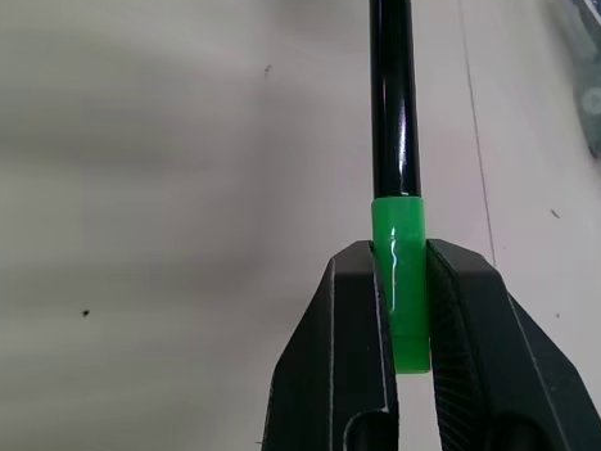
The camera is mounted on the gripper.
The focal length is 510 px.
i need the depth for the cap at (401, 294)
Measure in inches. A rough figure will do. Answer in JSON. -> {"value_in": 4}
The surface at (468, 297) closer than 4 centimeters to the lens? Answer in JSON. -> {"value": false}
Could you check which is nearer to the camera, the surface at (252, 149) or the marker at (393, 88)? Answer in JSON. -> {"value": "marker at (393, 88)"}
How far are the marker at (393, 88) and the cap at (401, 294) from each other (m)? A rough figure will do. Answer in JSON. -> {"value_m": 0.05}
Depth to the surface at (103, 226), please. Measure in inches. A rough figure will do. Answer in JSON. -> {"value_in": 6}
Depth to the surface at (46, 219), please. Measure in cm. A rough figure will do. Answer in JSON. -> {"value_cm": 15}
